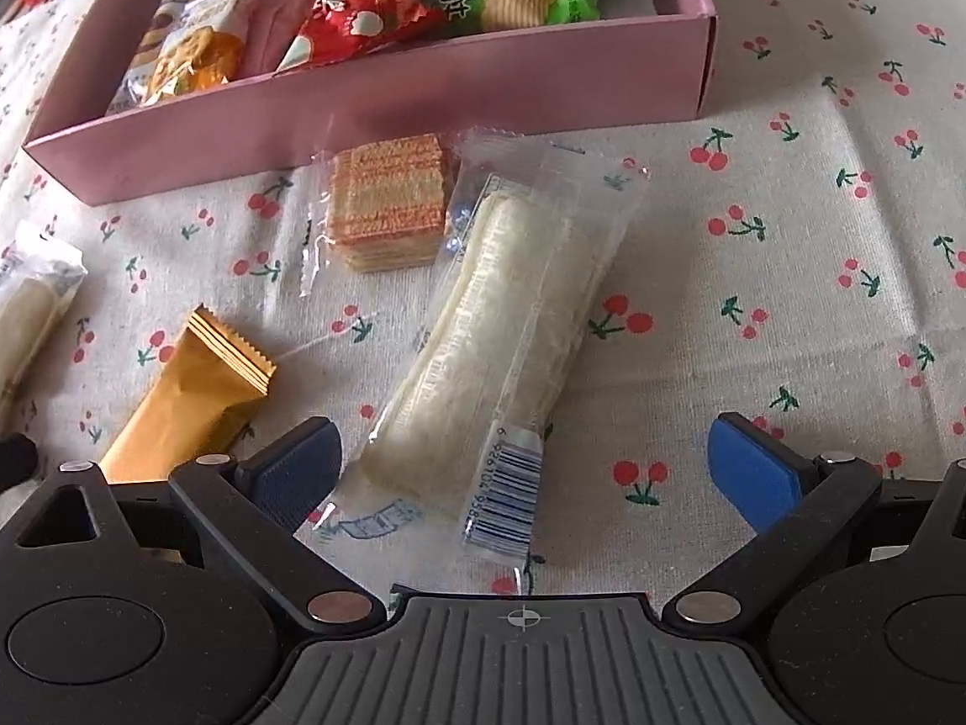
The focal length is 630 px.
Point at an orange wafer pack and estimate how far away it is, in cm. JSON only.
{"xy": [390, 202], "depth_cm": 17.7}
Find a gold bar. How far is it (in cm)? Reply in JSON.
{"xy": [197, 399], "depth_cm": 16.2}
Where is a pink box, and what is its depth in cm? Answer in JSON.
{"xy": [390, 113], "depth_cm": 19.0}
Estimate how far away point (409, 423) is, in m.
0.136
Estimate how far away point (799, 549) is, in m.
0.065
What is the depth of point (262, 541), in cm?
6.7
